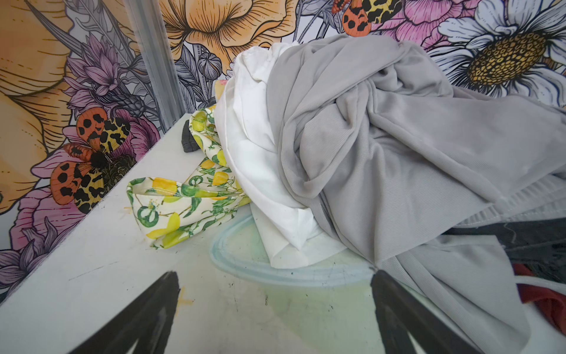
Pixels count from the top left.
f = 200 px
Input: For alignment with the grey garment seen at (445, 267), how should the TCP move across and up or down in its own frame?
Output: 6.1 in right, 2.6 in down
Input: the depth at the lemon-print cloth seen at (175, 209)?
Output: 6.7 in
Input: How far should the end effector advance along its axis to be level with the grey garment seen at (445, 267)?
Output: 2.4 in
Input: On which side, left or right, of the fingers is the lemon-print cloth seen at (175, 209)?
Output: Left
